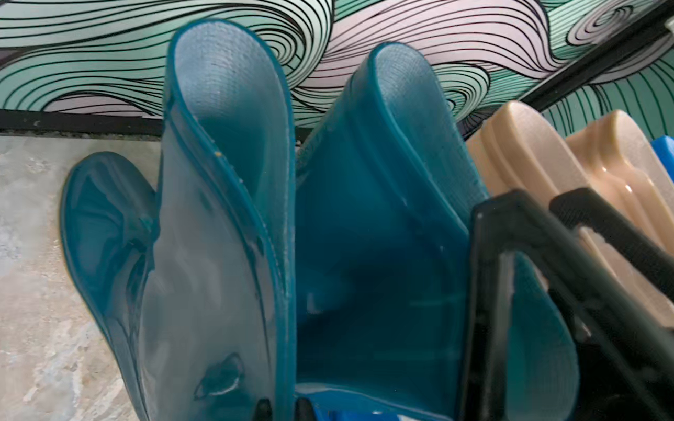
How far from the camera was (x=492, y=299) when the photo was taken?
0.107 metres

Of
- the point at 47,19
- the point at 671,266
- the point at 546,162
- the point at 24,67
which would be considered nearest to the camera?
the point at 671,266

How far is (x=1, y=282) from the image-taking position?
0.246 m

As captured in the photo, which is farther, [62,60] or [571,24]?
[571,24]

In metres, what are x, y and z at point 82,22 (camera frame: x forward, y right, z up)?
(0.266, -0.213, 0.148)

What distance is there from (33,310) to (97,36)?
22.5cm

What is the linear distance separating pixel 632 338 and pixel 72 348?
339 mm

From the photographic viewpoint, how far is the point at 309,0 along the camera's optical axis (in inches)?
13.27

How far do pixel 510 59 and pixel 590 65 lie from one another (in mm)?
133

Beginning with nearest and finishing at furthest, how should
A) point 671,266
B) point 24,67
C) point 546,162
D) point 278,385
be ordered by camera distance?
1. point 278,385
2. point 671,266
3. point 546,162
4. point 24,67

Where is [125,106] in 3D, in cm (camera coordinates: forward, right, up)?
(35.2, -23.1, 10.6)

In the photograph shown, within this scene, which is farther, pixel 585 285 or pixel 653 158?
pixel 653 158

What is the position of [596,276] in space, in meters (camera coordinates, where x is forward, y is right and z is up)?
(0.092, 0.059, -0.014)

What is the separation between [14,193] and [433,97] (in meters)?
0.344

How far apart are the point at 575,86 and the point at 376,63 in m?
0.565

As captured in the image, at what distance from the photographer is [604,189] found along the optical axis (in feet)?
0.928

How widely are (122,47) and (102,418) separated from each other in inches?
11.85

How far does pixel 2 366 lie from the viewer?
23.0cm

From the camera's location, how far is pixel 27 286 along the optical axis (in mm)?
255

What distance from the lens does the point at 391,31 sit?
16.16 inches

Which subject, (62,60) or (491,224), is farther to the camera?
(62,60)

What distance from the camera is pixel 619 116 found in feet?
0.932

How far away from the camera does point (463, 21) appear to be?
43.9cm
